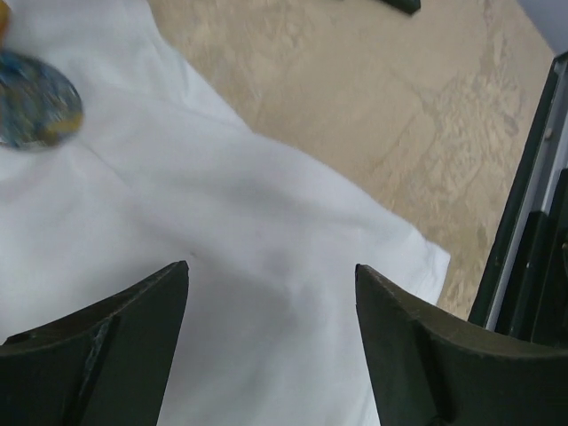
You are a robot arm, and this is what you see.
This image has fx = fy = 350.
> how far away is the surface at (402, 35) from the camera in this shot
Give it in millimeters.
272 mm
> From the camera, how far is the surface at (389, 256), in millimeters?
219 mm
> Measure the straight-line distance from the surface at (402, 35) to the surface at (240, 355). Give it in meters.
0.26 m
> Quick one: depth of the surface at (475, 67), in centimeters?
31 cm
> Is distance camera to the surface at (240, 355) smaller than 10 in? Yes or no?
Yes
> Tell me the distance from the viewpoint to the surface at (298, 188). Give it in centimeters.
20 cm
